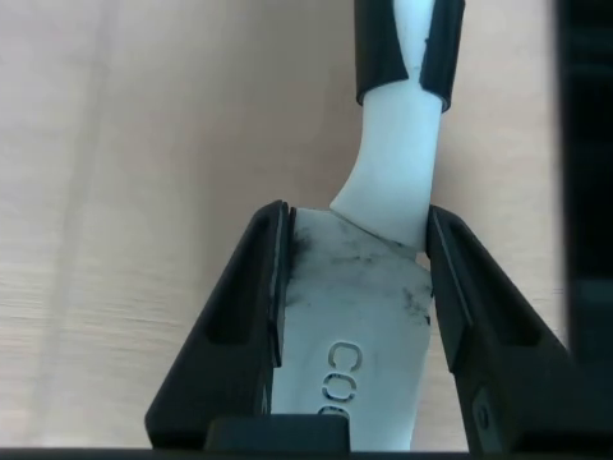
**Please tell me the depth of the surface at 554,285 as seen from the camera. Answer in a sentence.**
I'd estimate 0.188 m.

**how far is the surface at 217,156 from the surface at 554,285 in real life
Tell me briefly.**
Looks like 0.171 m.

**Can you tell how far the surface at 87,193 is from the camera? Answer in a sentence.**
It's roughly 0.212 m from the lens.

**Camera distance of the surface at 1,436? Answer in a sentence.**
That's 0.192 m.

